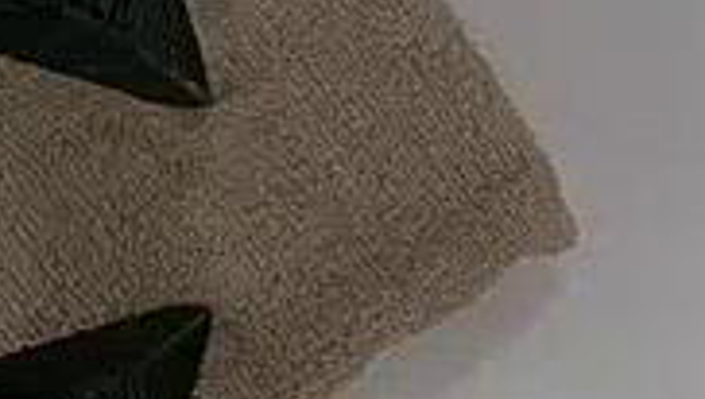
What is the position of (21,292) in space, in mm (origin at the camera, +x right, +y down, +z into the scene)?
(-78, 22, 218)

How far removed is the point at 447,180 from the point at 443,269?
23mm

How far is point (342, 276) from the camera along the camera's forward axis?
21.4 cm

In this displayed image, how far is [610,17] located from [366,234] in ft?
0.295

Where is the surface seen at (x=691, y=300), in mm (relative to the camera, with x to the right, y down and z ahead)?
(94, 28, 223)

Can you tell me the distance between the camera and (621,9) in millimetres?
225

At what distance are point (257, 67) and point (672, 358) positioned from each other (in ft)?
0.443

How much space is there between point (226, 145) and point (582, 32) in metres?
0.099

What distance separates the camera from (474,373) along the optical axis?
0.717 feet

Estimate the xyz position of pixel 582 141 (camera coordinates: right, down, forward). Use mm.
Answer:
(63, -16, 223)

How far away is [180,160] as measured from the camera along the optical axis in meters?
0.218

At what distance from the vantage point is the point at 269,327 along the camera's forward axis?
215 millimetres

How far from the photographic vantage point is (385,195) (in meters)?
0.215

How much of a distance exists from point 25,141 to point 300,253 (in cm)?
7.1

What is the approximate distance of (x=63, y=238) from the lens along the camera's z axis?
21.9 centimetres

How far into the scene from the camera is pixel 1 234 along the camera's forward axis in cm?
21.8

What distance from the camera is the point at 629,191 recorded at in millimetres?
223

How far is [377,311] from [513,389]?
0.043 metres
